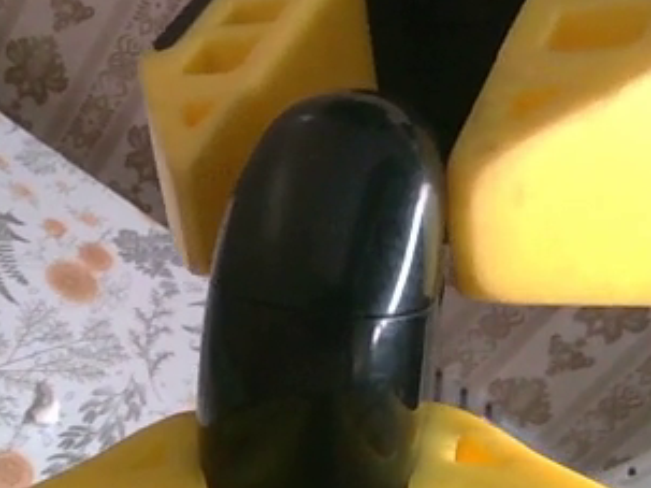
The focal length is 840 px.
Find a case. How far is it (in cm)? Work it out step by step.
Position in the image: (319, 334)
Edges: (207, 312), (423, 349)
Span in pixels = sqrt((423 - 207)^2 + (349 - 312)^2) = 219 px
True span: about 1.9 cm
Depth = focal length * true span / span in pixels = 840 * 1.9 / 219 = 7.3 cm
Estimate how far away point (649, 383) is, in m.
0.77
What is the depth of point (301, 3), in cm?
12.6
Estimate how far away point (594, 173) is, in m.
0.08
